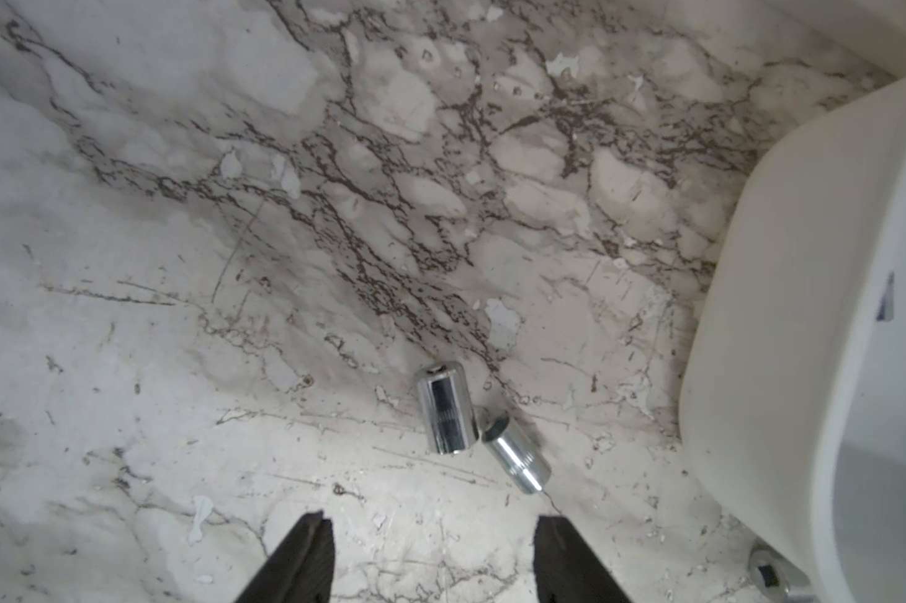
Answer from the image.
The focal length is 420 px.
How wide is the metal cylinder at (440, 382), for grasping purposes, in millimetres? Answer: I'd put it at 16 millimetres.
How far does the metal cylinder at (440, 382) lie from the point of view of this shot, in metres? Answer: It's roughly 0.137 metres from the lens.
